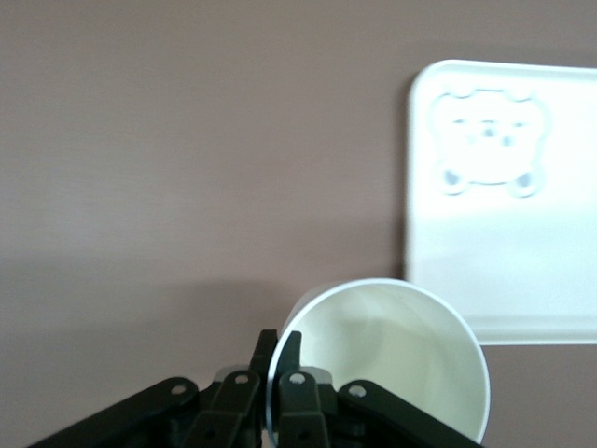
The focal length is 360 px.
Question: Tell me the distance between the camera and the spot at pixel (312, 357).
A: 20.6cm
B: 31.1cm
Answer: A

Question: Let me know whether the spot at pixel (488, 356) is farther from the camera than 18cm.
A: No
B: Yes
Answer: B

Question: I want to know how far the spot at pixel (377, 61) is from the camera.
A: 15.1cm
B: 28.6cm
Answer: B

